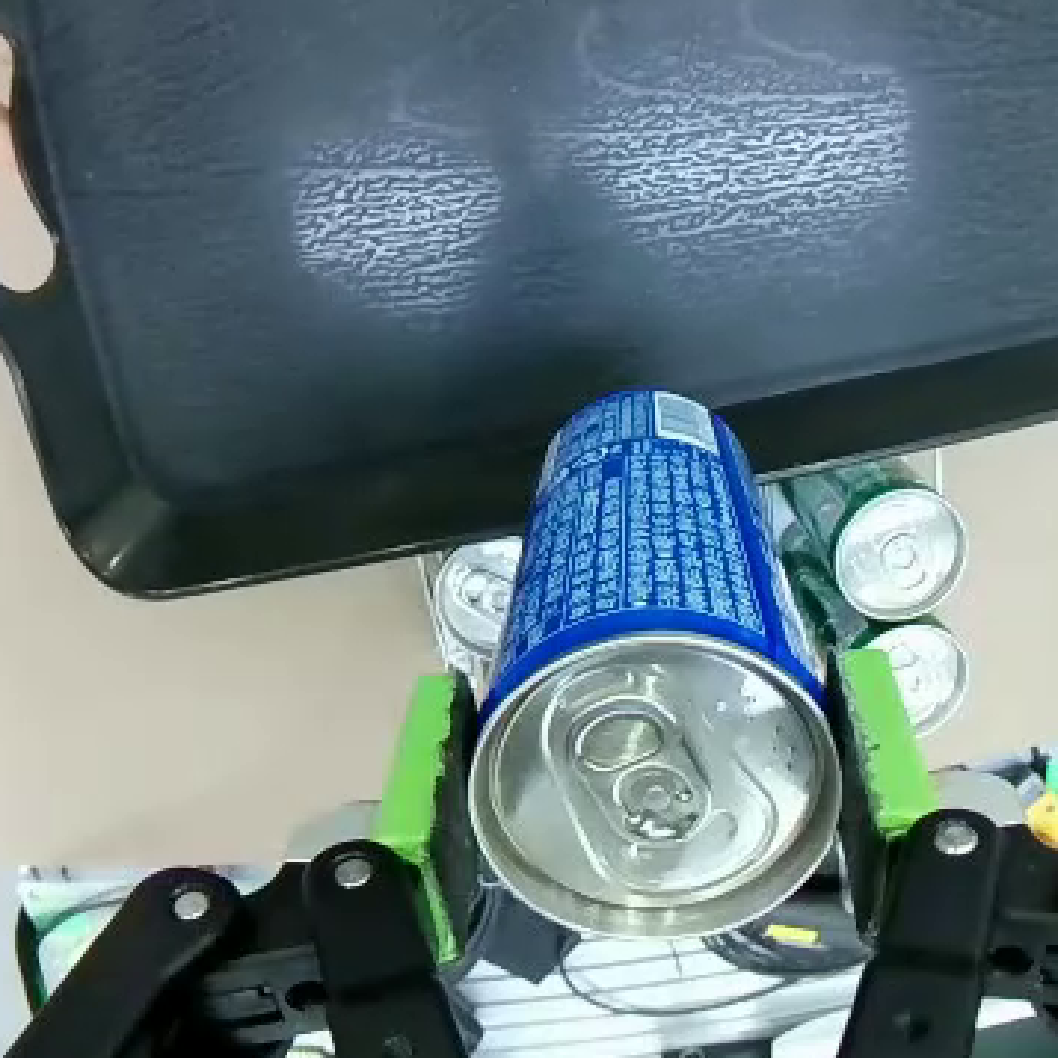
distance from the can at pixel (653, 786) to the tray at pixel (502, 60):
23.4 cm
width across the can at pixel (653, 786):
4.1 cm
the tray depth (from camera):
30.2 cm
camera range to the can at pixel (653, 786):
12.8 cm
